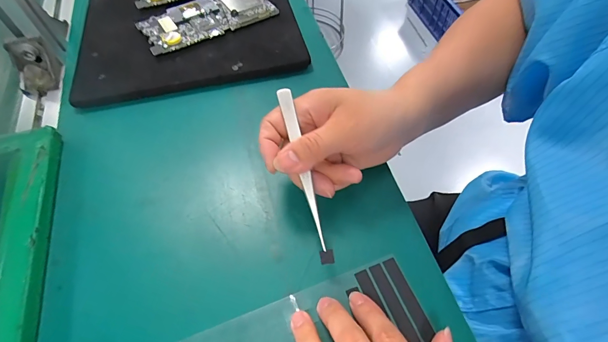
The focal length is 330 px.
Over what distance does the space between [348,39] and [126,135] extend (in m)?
1.565

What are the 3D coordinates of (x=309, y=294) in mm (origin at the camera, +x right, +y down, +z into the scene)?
(4, 92, 248)

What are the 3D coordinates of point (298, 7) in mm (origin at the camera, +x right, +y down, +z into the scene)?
(-7, -207, 424)

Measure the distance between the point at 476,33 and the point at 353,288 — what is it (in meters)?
0.248

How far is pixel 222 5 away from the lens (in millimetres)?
405

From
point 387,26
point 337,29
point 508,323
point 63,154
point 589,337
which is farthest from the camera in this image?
point 387,26

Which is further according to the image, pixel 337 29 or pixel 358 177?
pixel 337 29

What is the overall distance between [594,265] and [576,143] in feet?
0.249

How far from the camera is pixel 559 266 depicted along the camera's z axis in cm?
20.1

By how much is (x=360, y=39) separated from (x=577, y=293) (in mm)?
1674

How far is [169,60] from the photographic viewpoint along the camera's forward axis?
0.361m

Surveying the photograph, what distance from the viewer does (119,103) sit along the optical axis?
0.337 m

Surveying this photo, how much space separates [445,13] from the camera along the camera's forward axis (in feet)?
4.289

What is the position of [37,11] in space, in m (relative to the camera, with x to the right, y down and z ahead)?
(-0.277, -0.165, 0.348)

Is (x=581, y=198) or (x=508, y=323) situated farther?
(x=508, y=323)

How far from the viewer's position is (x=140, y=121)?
329mm

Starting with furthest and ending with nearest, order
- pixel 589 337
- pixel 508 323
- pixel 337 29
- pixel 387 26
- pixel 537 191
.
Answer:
pixel 387 26
pixel 337 29
pixel 508 323
pixel 537 191
pixel 589 337

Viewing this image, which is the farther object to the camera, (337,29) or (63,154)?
(337,29)

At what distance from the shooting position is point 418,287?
25.0 centimetres

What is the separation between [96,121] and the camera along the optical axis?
33.2 centimetres

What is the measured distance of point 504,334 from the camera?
0.274 metres

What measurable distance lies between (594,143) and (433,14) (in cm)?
135.6

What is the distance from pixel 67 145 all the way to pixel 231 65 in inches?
7.02
